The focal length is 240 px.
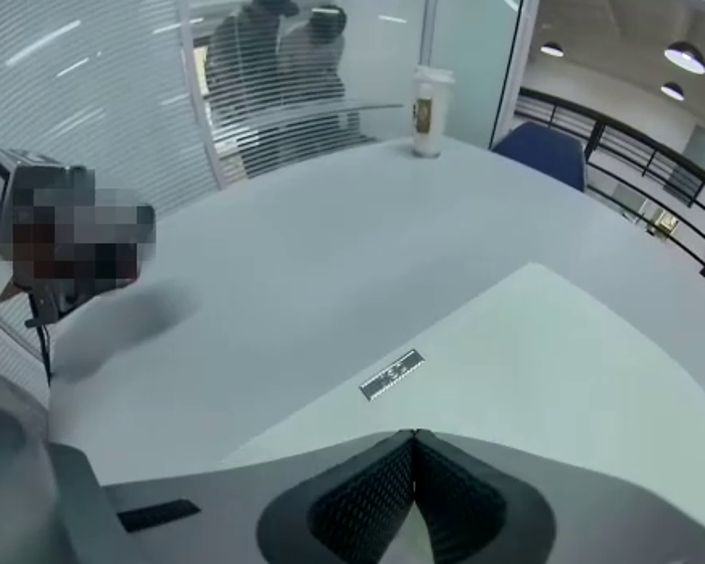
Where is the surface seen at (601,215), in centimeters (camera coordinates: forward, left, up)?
(37.8, -56.2, 17.9)

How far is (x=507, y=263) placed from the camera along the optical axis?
28.7 cm

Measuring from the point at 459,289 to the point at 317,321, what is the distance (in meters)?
0.163

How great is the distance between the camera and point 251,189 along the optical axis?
1.539ft

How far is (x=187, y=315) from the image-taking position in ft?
0.897

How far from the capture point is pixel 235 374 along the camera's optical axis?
21.9cm

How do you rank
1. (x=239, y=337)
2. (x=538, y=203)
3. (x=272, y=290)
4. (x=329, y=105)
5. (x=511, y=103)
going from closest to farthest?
(x=239, y=337), (x=272, y=290), (x=538, y=203), (x=329, y=105), (x=511, y=103)

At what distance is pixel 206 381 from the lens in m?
0.216

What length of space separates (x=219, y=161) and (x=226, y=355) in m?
0.865

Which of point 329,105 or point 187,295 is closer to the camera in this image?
point 187,295

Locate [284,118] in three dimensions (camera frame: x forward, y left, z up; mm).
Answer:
(905, 293, 641)

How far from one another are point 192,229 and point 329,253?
0.835 ft

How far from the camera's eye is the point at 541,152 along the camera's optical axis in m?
0.766

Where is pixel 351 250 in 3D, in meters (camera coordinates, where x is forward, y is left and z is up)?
(0.327, 0.002, 0.042)

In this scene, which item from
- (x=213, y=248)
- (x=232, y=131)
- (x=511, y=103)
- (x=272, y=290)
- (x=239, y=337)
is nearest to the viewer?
(x=239, y=337)

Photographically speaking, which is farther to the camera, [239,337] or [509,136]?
[509,136]

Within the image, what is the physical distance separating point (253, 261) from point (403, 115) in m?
1.284

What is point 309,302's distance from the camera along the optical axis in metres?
0.272

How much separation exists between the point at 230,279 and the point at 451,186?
41.7 cm

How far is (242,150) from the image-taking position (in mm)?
885

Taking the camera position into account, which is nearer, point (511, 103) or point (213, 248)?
point (213, 248)

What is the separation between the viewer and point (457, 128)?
4.851 ft

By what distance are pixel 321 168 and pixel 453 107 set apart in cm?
140.9
